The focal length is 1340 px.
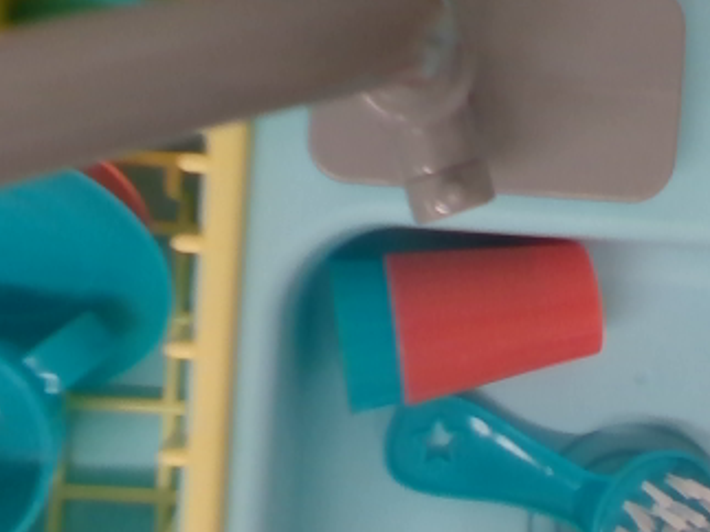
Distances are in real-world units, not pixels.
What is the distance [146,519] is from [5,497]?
39 millimetres

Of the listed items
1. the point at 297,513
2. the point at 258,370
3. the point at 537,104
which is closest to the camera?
the point at 537,104

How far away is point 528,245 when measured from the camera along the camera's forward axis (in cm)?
35.5

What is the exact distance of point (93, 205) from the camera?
0.324 metres

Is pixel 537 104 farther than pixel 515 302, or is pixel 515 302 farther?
pixel 515 302

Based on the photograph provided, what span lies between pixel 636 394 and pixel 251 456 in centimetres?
11.7

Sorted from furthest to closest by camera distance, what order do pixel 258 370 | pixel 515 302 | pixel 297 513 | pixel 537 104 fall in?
pixel 297 513
pixel 515 302
pixel 258 370
pixel 537 104

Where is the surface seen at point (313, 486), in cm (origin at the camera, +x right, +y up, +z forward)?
(-1.1, -6.1, 37.5)

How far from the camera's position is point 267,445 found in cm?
32.2

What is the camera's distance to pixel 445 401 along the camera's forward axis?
0.370m

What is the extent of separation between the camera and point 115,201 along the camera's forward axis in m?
0.319

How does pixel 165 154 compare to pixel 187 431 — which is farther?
pixel 165 154

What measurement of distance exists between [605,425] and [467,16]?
0.137 m

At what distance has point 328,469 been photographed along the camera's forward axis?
0.377 meters

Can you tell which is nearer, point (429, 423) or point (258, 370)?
point (258, 370)

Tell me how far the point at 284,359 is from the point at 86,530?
90mm

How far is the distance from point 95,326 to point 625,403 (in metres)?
0.146

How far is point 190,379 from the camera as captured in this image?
315mm

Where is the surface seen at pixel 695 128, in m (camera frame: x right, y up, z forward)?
(0.079, 0.032, 0.308)

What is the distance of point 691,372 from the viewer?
374 millimetres

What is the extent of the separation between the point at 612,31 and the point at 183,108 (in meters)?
0.160

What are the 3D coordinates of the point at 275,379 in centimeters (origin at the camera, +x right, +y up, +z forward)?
(-1.9, -2.7, 32.4)

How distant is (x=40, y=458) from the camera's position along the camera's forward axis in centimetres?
36.7
